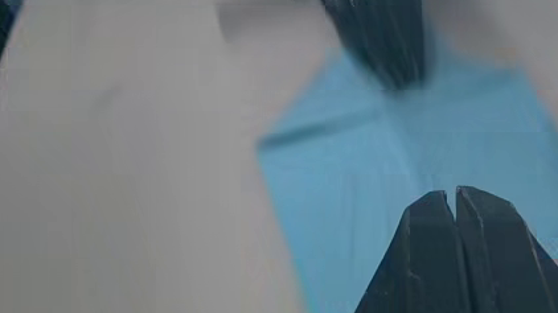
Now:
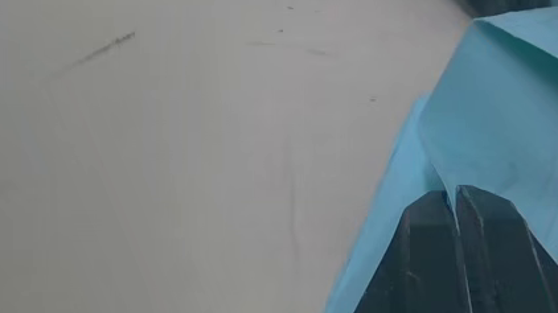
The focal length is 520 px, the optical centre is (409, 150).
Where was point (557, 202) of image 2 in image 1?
[430, 133]
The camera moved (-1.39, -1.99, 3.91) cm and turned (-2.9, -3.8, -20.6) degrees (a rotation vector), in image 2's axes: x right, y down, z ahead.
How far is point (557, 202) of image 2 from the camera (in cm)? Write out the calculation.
Match in image 1: (430, 133)
Lens distortion: small
With the camera's turn undone = (430, 133) rotated by (2.9, 3.8, 20.6) degrees = (473, 122)
Parallax in x = 473 - 557 = -84 px
Pixels from centre = 473 - 409 = 64 px
Depth = (focal length × move right - pixels from centre × move ahead) / parallax = (520 × (-1.39) - 64 × 3.91) / (-84) = (-722.8 - 250.24) / (-84) = -973.04 / (-84) = 11.6 cm
